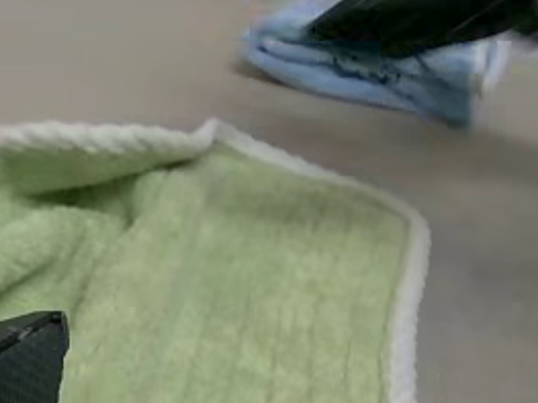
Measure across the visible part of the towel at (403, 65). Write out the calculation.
Real size ≈ 13.8 cm
Endpoints: (260, 21), (484, 91)
Size in pixels = sqrt((484 - 260)^2 + (91 - 21)^2) = 235 px
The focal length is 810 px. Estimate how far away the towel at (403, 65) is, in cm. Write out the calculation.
Depth = focal length * real size / size in pixels = 810 * 13.8 / 235 = 47.6 cm
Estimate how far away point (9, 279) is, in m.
0.217
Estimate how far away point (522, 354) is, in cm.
26.5
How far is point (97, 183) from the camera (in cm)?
27.9
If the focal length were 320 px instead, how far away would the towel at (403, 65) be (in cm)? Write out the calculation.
Depth = focal length * real size / size in pixels = 320 * 13.8 / 235 = 18.8 cm
